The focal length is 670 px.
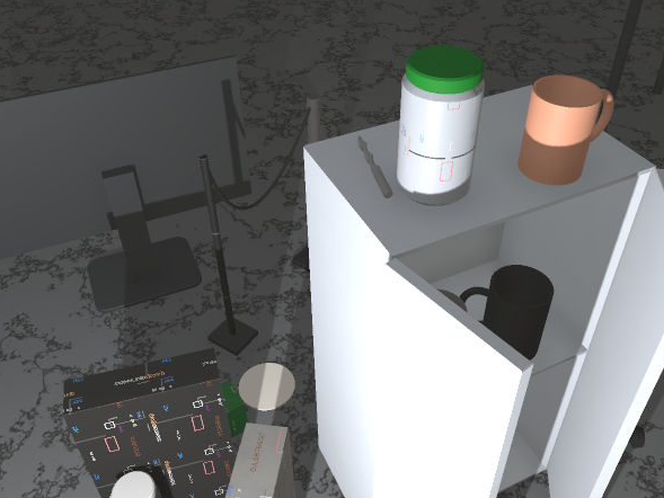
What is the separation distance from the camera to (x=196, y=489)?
1015 millimetres

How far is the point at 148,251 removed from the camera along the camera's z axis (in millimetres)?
1366

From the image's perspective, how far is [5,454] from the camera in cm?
112.0

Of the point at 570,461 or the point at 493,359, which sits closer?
the point at 493,359

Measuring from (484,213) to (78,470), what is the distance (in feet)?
2.698

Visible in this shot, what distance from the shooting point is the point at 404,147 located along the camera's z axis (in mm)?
619

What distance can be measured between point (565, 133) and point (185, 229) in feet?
3.545

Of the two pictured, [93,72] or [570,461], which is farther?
[93,72]

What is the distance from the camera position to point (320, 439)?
3.580 feet

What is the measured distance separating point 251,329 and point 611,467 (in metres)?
0.708

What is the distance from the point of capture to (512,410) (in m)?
0.529

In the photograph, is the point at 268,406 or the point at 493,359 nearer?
the point at 493,359

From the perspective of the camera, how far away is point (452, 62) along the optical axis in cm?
57.6

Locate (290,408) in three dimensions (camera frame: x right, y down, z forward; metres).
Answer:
(-0.073, 0.279, 1.178)

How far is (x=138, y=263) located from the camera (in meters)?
1.373

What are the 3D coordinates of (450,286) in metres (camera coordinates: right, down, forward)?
(0.173, 0.055, 0.975)

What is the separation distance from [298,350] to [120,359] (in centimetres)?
33.5

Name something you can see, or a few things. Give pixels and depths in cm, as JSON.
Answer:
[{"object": "box", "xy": [155, 428], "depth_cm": 89.5}, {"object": "coaster", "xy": [266, 387], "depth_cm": 120.8}, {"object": "monitor", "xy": [104, 169], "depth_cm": 124.1}]
